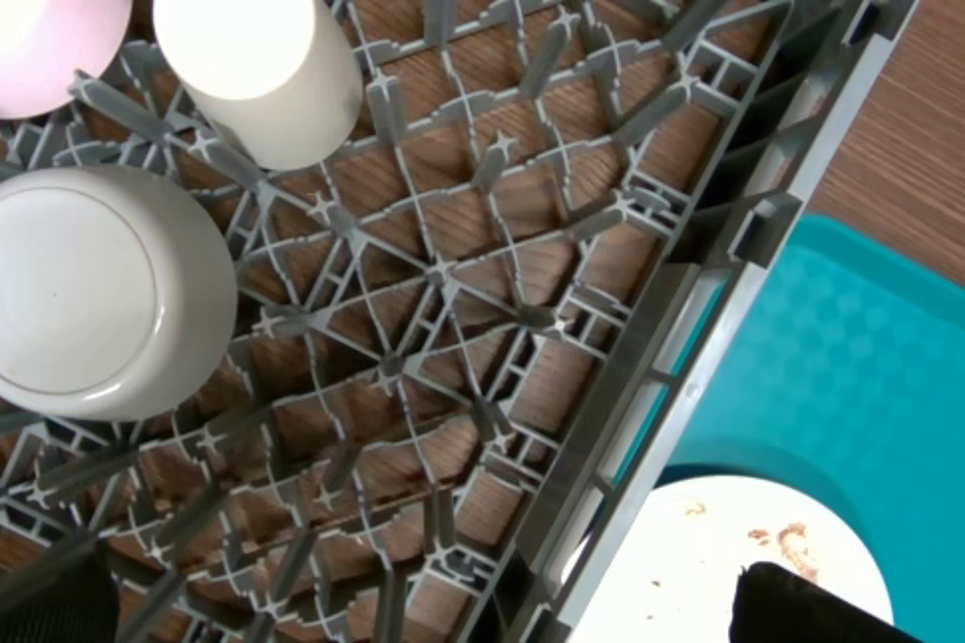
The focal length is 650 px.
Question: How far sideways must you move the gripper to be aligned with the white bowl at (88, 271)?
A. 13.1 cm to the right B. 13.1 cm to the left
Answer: B

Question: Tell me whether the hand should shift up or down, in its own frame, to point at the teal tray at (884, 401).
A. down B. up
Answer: A

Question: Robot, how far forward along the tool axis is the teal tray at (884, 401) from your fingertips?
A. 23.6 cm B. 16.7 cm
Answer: A

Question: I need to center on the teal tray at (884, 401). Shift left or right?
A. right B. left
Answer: A

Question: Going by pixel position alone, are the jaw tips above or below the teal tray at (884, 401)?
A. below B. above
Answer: A

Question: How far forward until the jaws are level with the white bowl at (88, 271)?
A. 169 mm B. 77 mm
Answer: A

